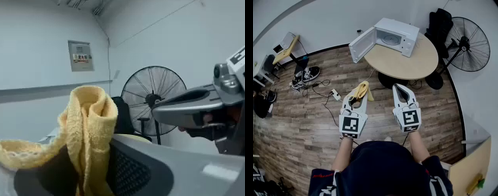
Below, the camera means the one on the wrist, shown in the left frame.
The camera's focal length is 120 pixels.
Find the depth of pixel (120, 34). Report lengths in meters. Looks like 2.05 m.
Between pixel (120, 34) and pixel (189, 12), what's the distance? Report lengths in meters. It comes to 1.22 m.
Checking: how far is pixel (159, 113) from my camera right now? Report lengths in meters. It's about 0.19 m away.
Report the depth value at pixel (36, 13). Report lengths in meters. Its depth is about 1.21 m.
